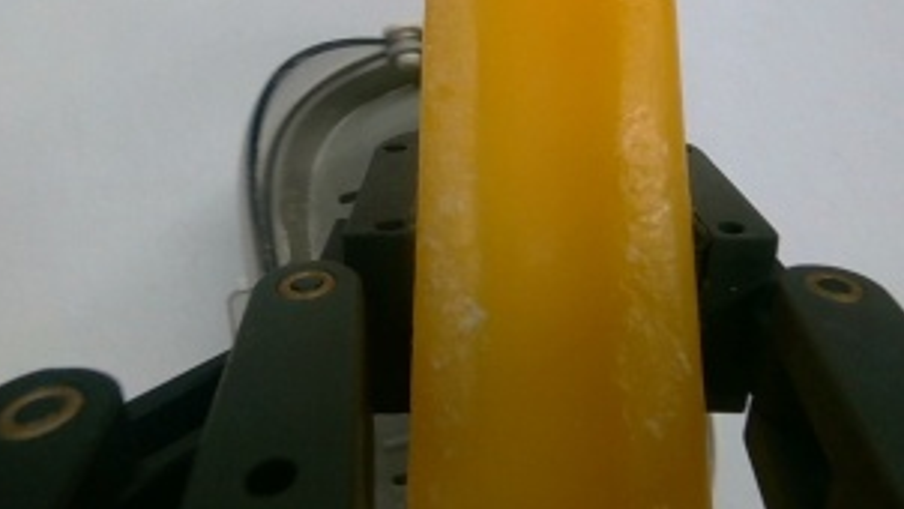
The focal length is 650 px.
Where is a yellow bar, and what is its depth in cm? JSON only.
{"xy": [558, 414], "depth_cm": 7.0}
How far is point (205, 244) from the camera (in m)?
0.173
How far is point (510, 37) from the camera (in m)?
0.078
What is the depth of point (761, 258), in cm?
8.1
